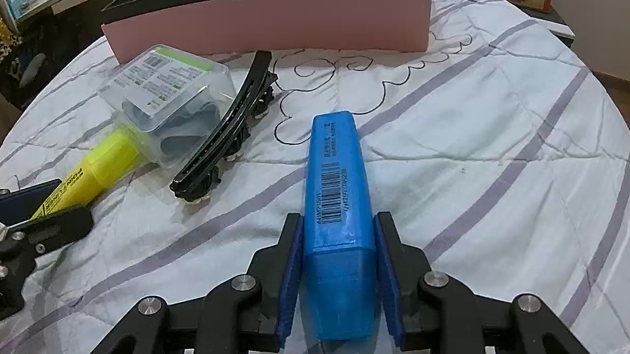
(1) Hey, how wide's the blue highlighter (millimeters)?
Solution: 23mm.
(2) How far away from the viewer does the blue highlighter sit (millimeters)?
Solution: 102mm.
